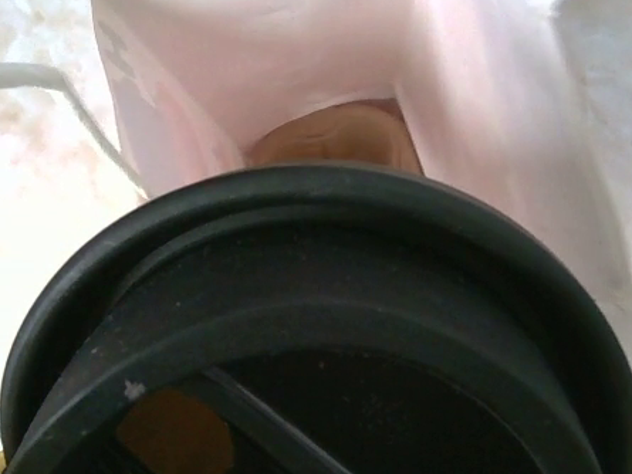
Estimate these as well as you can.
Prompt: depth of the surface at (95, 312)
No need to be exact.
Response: 7 centimetres

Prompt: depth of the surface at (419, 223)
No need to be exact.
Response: 6 centimetres

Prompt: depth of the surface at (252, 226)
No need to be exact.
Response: 7 centimetres

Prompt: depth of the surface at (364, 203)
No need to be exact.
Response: 6 centimetres

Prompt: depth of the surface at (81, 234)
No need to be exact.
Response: 43 centimetres

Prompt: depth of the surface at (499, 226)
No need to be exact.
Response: 6 centimetres

